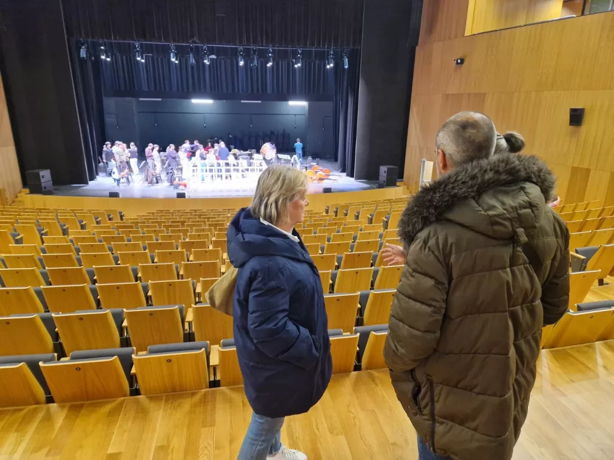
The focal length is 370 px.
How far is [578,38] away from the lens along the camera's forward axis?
7609 mm

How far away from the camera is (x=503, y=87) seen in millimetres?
9484

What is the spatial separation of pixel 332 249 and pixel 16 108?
43.5 ft

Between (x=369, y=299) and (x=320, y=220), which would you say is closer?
(x=369, y=299)

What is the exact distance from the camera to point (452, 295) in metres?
1.08

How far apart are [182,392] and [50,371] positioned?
76 cm

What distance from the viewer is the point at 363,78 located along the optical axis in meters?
13.6

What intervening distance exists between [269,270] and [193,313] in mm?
1782

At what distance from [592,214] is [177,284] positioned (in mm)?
6606

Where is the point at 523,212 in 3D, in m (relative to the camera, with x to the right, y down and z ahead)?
(0.61, -0.05, 1.04)

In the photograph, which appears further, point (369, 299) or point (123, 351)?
point (369, 299)

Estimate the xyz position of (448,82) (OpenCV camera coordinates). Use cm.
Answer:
(441, -462, 1142)

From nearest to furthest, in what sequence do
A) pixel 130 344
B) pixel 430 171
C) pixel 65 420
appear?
pixel 65 420 < pixel 130 344 < pixel 430 171

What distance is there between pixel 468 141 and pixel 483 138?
0.15 feet

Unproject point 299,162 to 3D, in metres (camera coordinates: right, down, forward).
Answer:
(-0.34, -2.87, 15.52)

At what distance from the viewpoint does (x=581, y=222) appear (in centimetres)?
518

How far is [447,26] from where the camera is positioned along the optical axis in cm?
1128

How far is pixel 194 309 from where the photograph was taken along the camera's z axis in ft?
9.11

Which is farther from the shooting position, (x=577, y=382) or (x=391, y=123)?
(x=391, y=123)

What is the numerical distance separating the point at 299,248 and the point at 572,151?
908 cm

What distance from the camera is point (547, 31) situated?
27.1 ft

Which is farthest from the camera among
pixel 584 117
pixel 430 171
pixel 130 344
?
pixel 430 171

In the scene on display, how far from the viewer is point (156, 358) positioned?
2160 mm
